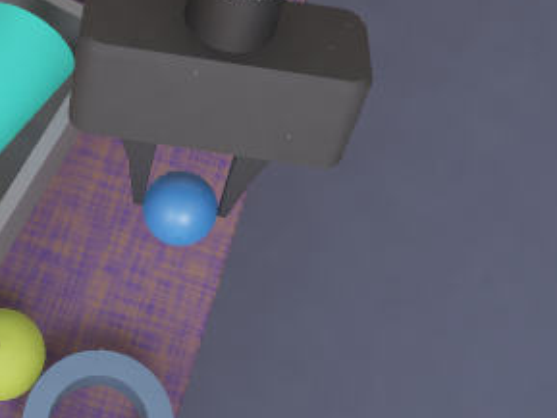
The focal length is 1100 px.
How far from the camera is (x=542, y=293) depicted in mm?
1773

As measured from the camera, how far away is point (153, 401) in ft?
2.77

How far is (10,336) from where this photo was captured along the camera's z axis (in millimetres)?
823

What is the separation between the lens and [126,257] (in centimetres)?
92.4
